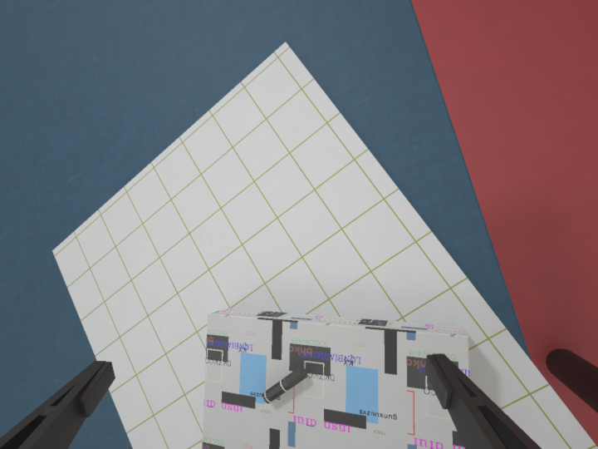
Input: Is the spot at pixel (189, 169) or the spot at pixel (399, 275) the nearer one? Answer in a sentence.
Output: Checking the spot at pixel (189, 169) against the spot at pixel (399, 275), the one with less depth is the spot at pixel (399, 275).
Input: Next, the distance between the box located at (340, 387) and the battery located at (285, 384). Answer in a sentence.
Output: In the real scene, the box located at (340, 387) and the battery located at (285, 384) are separated by 5 cm, point to point.
Input: Say which is nearer to the lens: the spot at pixel (331, 4) or the spot at pixel (314, 372). Answer in a sentence.
Output: Of the spot at pixel (331, 4) and the spot at pixel (314, 372), the camera is closer to the spot at pixel (314, 372).
